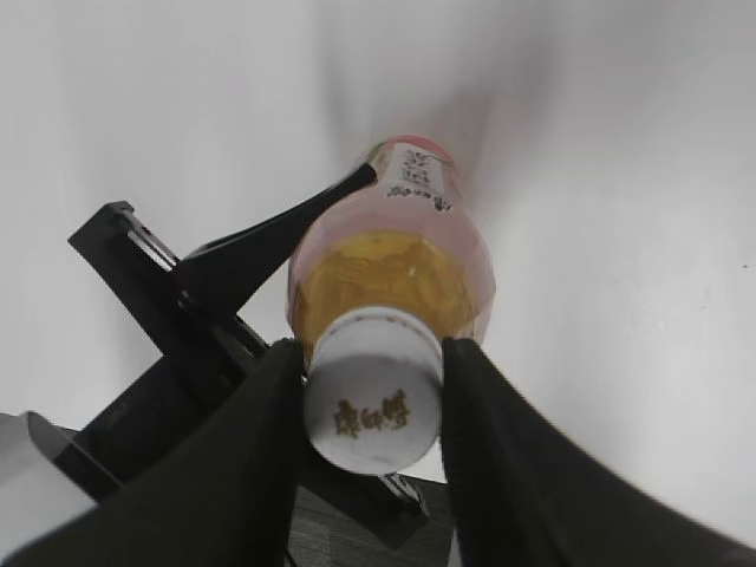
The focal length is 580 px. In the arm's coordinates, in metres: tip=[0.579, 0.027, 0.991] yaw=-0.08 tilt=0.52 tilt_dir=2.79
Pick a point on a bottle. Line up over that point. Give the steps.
Bottle: at (390, 261)
Spot straight below the gripper: (375, 383)
Gap right in the image: about -0.007 m (measured in the arm's xy plane; from this camera angle, the point appears right of the landing spot)
Gap up in the image: about 0.021 m
Image right, in the arm's axes = (cos(yaw), sin(yaw)) = (cos(-0.08), sin(-0.08)) = (0.997, -0.080)
Image up, in the arm's axes = (-sin(yaw), cos(yaw)) = (0.080, 0.997)
Move = gap right * image right + gap up * image up = -0.007 * (0.997, -0.080) + 0.021 * (0.080, 0.997) = (-0.005, 0.021) m
Target = tip + move = (0.579, 0.027) + (-0.005, 0.021) = (0.574, 0.048) m
Length of the move = sqrt((-0.005)^2 + 0.021^2) = 0.022 m
Lined up to begin with (within 0.02 m)? 0.022 >= 0.02, so no
